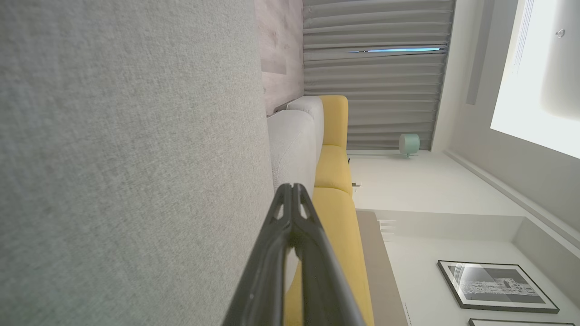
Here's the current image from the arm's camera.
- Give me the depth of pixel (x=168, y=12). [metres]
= 0.14
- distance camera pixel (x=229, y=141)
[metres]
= 0.22
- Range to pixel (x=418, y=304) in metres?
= 1.42
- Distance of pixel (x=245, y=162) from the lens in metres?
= 0.26
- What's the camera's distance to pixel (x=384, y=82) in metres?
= 3.31
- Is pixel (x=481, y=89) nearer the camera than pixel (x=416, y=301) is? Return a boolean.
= false
